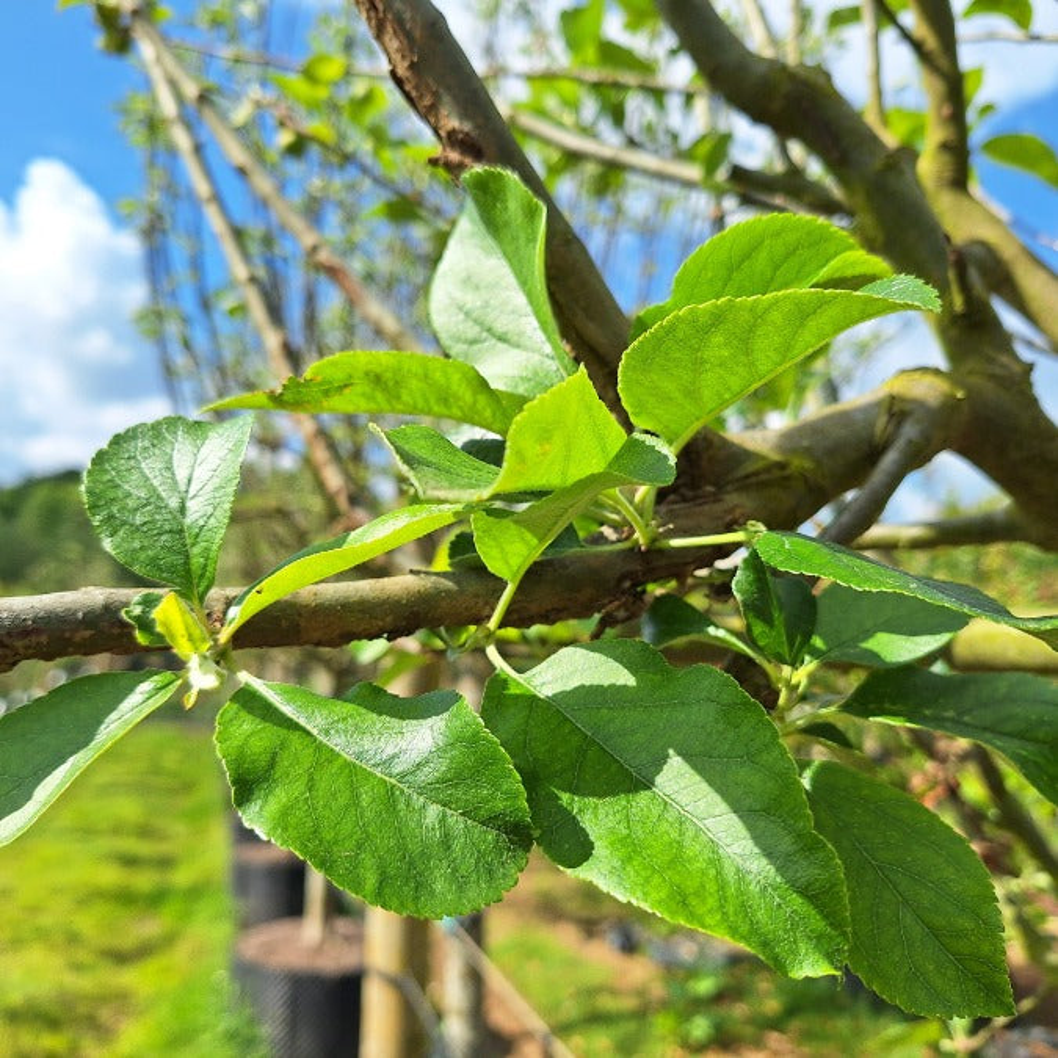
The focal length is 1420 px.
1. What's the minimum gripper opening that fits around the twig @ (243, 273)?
It measures about 1.0 cm.
